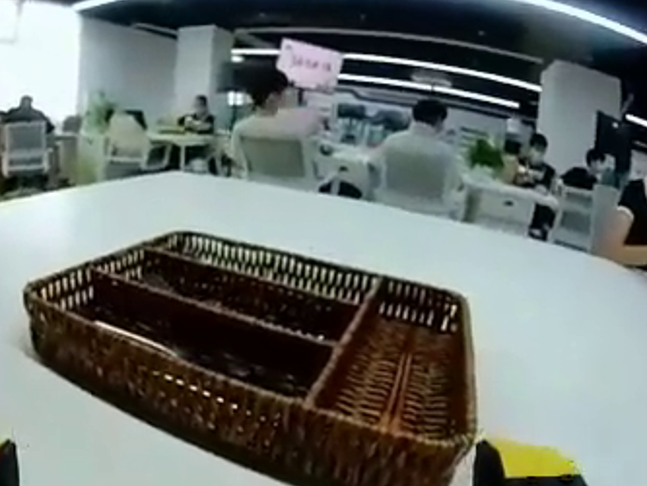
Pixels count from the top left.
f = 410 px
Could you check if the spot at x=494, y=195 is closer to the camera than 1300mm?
nope

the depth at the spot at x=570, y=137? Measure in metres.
3.196m

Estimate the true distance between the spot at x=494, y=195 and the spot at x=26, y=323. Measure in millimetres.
2537mm

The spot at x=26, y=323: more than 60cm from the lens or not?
nope

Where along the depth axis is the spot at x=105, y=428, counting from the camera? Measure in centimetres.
21.6cm

